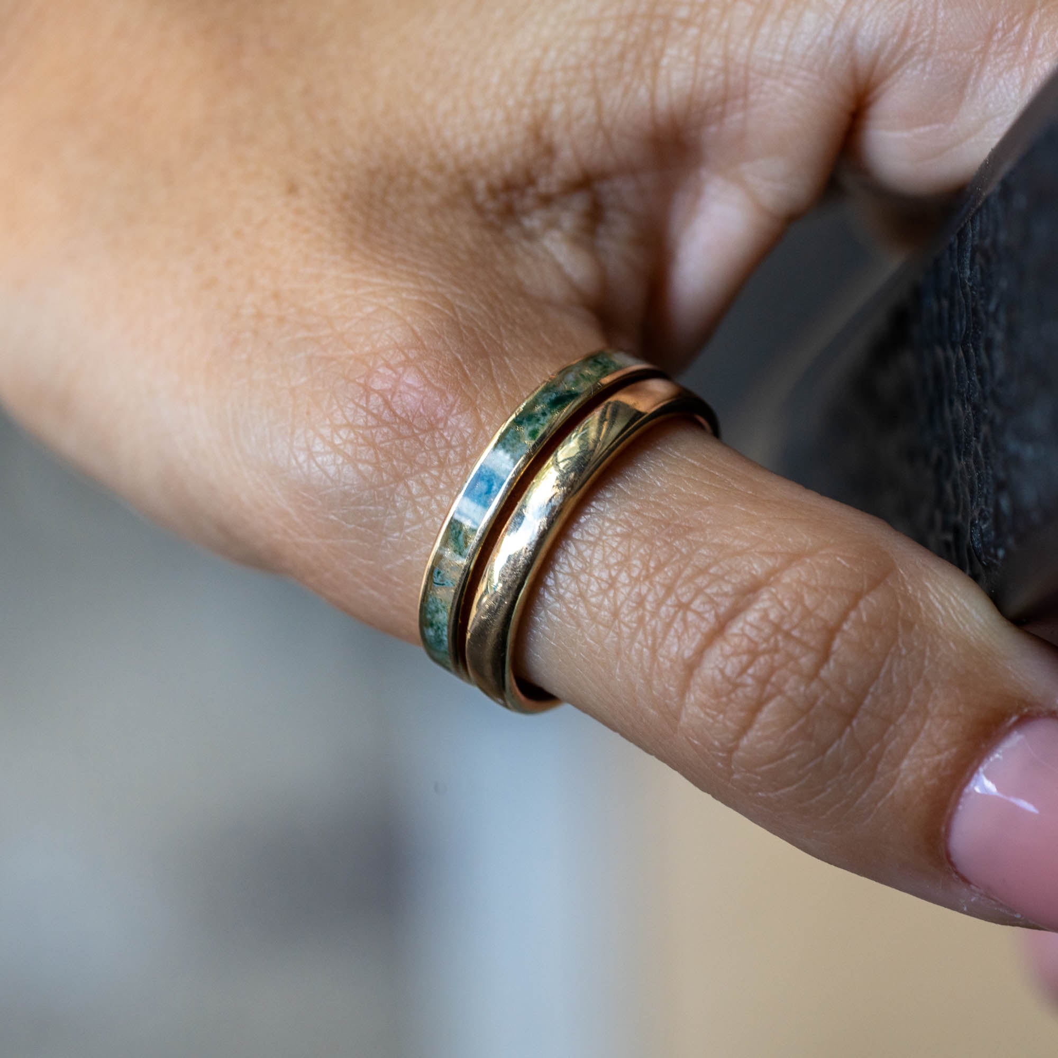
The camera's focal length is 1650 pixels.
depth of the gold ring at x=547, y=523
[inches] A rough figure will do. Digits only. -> 4
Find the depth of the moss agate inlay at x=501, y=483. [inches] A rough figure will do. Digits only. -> 4
